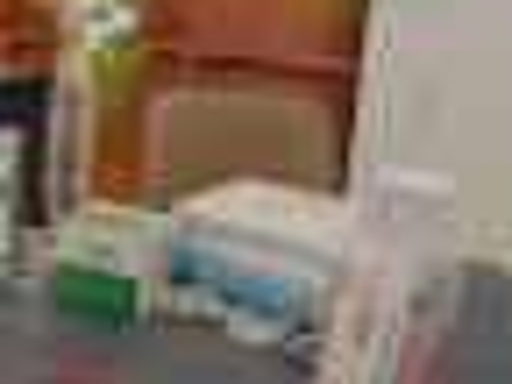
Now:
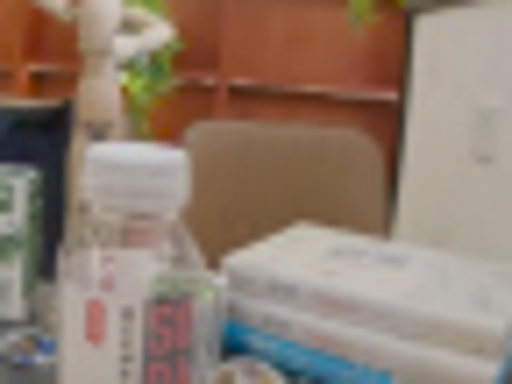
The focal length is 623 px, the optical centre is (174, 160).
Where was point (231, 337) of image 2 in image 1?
[181, 269]
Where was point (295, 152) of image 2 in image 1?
[251, 120]
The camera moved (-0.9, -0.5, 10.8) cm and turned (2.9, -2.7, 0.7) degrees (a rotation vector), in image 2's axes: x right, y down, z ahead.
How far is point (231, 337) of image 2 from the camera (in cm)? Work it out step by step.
Match in image 1: (181, 269)
Lens distortion: too large to triangulate
Depth by eye ≈ 47.6 cm
